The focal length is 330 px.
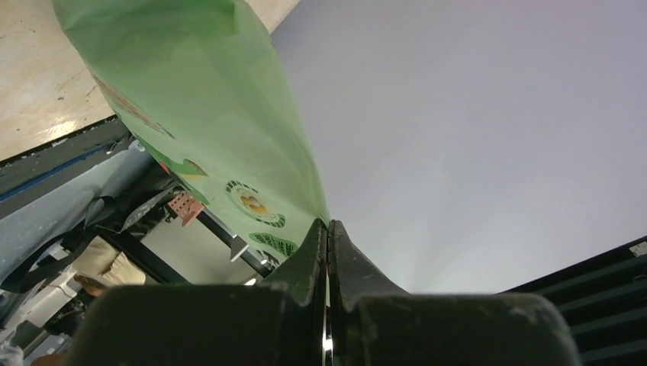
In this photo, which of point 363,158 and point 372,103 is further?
point 363,158

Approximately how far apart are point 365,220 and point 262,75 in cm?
82.0

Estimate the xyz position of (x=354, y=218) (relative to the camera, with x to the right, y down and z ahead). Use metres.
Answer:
(0.073, 0.101, 0.948)

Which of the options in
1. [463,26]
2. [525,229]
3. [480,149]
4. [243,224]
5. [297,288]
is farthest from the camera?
[525,229]

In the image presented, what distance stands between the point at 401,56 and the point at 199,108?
654 mm

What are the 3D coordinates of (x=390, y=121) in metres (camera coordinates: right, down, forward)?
(0.148, -0.148, 0.795)

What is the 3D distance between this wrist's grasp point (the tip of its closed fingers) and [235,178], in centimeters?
5.4

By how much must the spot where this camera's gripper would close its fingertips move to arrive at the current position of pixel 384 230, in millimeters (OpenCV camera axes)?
(158, 117, 795)

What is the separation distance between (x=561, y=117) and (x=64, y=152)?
867 millimetres

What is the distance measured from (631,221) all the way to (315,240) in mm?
978

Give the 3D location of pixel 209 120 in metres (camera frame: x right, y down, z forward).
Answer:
(-0.056, -0.030, 0.155)

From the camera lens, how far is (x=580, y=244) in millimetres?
828

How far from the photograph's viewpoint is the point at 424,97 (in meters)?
0.750

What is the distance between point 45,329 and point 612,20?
4.947 feet

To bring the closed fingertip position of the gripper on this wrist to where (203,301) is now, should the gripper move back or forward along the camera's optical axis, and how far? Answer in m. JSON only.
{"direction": "back", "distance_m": 0.117}

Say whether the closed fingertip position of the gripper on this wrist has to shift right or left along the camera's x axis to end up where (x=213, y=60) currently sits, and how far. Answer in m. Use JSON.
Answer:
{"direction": "left", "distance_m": 0.053}

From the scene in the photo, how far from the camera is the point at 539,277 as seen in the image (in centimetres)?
90.1

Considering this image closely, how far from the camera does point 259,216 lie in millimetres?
178

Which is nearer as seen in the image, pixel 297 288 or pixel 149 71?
pixel 297 288

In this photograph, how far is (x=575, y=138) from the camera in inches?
28.11

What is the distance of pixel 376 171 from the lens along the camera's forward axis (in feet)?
2.835

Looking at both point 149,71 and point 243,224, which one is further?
point 243,224

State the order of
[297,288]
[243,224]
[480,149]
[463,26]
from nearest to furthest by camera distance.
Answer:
1. [297,288]
2. [243,224]
3. [463,26]
4. [480,149]

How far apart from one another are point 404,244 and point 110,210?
72.5 cm

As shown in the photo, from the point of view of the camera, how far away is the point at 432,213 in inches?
34.74

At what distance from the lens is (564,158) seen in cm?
74.0

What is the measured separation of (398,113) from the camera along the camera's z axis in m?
0.781
